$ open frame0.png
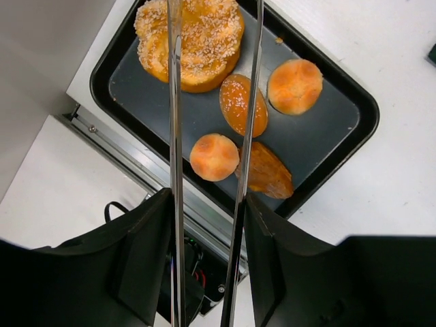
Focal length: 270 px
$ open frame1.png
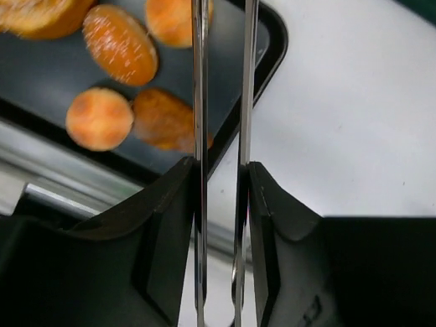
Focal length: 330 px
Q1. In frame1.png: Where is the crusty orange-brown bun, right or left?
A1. Left

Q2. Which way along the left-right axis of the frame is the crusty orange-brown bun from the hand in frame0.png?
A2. Right

